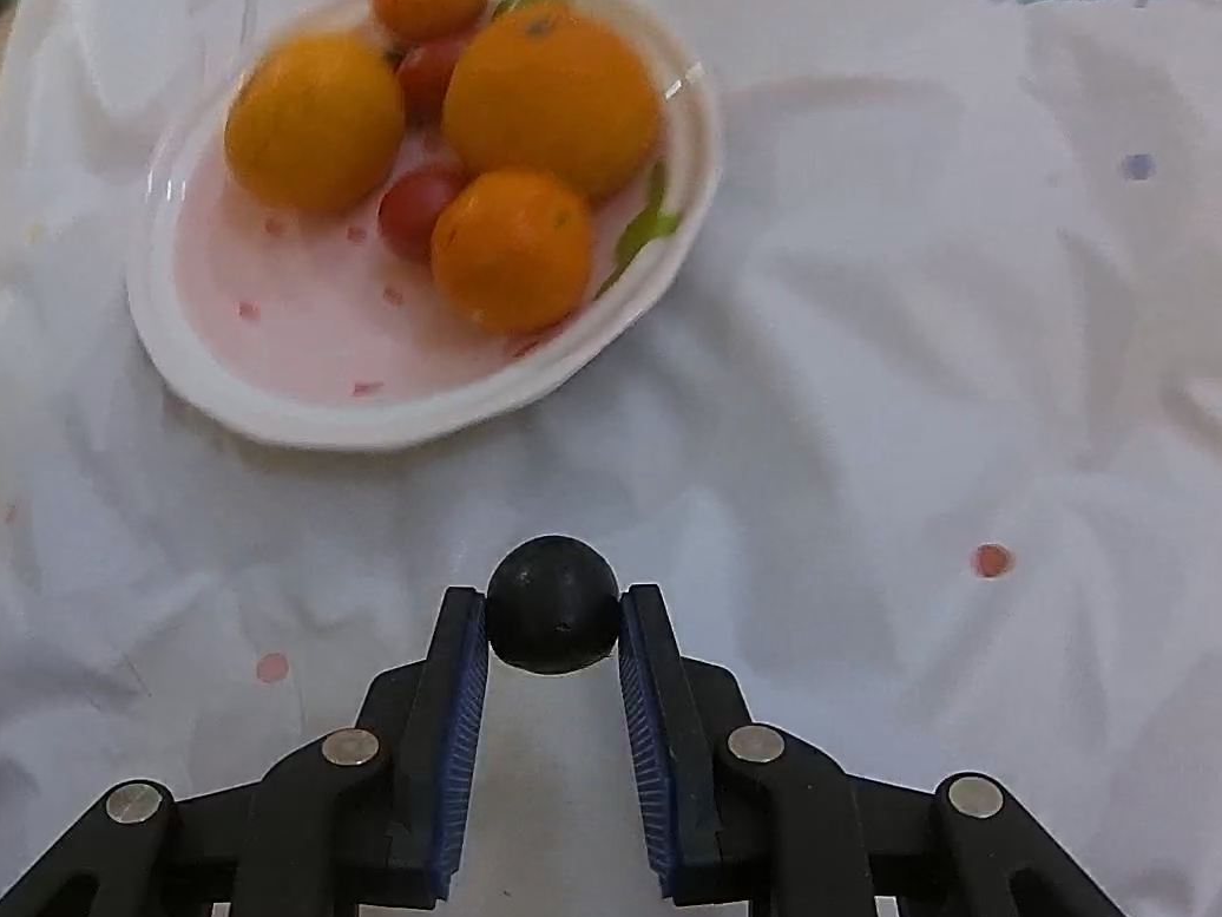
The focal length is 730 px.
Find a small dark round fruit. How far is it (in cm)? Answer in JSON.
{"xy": [556, 607], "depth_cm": 11.8}
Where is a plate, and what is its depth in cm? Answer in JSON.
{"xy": [300, 401], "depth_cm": 18.8}
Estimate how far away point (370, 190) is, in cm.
23.5
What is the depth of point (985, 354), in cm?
16.8
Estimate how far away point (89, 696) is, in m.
0.19
